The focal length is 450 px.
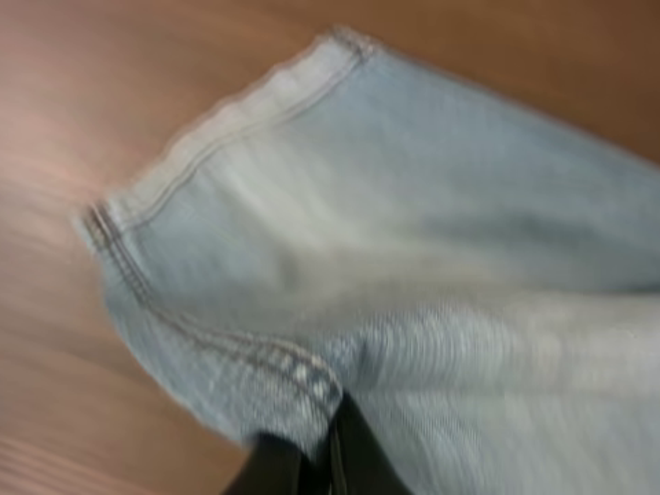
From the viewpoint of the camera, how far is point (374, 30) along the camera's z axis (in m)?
0.286

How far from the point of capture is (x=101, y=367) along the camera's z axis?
233 mm

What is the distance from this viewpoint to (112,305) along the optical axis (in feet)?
0.783

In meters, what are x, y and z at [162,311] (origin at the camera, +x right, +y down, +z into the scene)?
(-0.090, 0.034, 0.239)

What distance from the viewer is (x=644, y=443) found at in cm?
24.6

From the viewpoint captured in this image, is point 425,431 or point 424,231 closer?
point 425,431

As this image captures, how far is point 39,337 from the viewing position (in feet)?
0.765

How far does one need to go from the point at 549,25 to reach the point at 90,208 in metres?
0.314

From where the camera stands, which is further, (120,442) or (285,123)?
(285,123)

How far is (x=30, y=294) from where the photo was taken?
0.237m

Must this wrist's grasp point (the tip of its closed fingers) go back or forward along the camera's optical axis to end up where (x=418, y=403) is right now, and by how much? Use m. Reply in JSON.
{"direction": "forward", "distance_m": 0.145}

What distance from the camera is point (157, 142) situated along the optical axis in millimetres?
260

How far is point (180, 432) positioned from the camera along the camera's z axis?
0.230 meters

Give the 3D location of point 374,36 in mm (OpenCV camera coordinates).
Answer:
(29, -136, 286)

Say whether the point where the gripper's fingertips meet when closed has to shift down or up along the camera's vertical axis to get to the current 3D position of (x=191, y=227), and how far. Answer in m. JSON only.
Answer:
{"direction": "up", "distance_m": 0.046}

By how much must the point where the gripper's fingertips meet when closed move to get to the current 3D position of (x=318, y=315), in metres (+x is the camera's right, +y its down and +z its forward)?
(-0.005, 0.001, 0.141)

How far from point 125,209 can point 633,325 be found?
0.295m

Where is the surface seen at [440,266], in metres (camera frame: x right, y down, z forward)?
(0.064, 0.011, 0.261)

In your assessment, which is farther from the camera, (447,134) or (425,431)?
(447,134)

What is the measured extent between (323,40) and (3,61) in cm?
19.4

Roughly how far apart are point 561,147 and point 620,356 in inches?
5.02

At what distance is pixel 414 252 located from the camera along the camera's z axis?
0.856ft

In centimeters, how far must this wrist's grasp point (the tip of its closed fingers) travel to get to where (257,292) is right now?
15.7

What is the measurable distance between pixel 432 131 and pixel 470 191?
1.72 inches

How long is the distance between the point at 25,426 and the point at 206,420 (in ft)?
0.302
